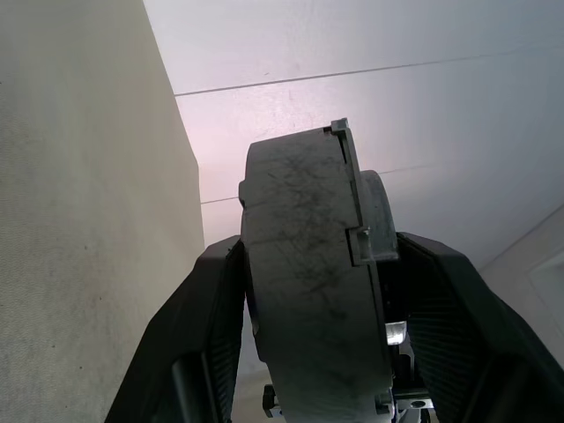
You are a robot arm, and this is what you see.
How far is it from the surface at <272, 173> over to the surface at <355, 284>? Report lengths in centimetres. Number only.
4
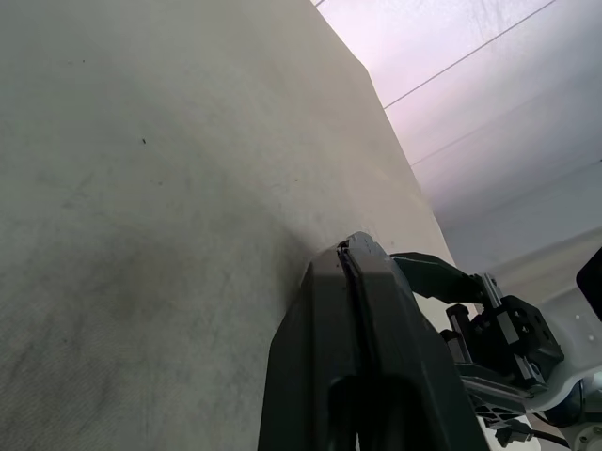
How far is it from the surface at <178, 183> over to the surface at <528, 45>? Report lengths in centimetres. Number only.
100
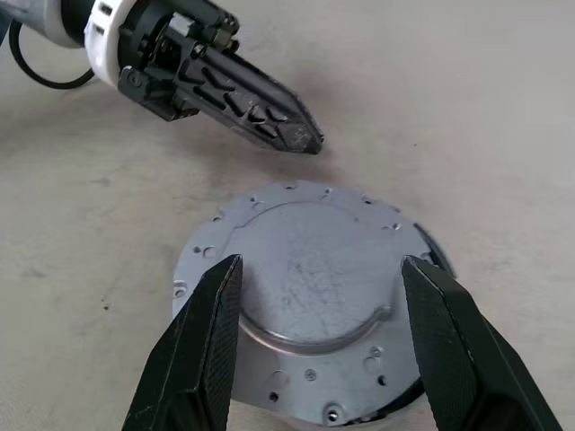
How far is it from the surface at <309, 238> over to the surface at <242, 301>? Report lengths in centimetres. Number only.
3
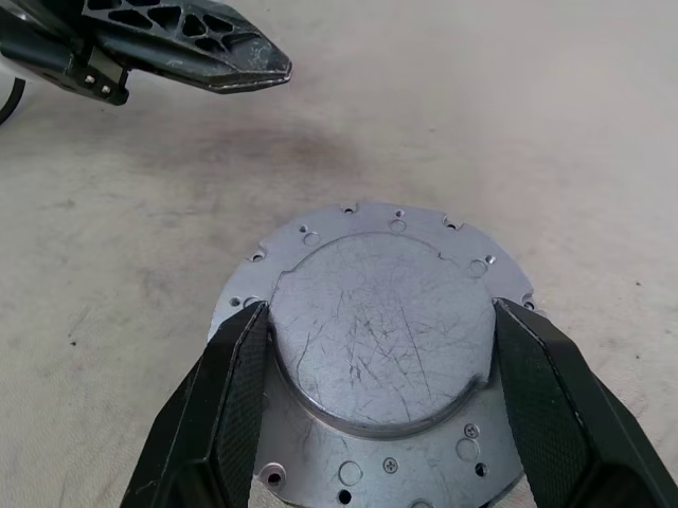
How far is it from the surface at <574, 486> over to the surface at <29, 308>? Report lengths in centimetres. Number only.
17
